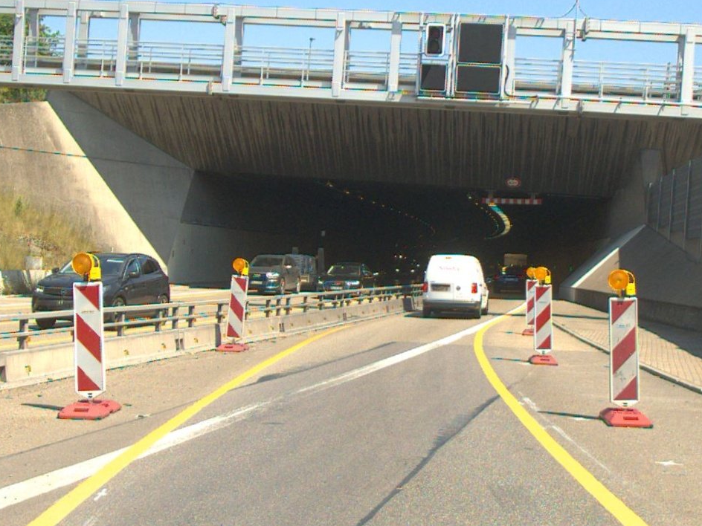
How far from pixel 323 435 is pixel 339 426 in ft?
1.72

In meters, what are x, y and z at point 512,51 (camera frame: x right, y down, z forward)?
(5.05, -6.33, 37.79)

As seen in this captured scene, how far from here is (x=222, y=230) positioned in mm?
68661

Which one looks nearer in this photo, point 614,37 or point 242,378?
point 242,378

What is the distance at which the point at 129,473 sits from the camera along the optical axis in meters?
8.59

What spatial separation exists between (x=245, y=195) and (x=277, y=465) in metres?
64.5

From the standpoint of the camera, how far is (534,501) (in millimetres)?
8086

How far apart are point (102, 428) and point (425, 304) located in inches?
974

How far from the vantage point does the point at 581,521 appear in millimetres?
7442

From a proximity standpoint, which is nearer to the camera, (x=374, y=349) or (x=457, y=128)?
(x=374, y=349)

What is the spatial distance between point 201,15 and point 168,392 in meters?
28.1

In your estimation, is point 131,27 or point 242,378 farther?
point 131,27

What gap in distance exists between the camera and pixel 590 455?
33.1 feet

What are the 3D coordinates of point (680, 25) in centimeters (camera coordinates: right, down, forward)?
(1009, -694, 3708)

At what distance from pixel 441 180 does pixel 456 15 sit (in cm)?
2372

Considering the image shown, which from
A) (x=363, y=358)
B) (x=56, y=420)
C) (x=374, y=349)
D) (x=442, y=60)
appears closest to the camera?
(x=56, y=420)

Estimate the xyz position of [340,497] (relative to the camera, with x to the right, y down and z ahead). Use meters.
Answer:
(-0.07, 1.49, 7.97)

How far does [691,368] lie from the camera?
61.0 ft

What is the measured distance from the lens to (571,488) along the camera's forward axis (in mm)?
8509

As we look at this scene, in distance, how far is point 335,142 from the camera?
2356 inches

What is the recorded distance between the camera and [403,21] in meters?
38.3

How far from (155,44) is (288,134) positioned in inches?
777

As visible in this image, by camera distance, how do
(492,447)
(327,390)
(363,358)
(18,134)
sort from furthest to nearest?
(18,134) > (363,358) > (327,390) > (492,447)
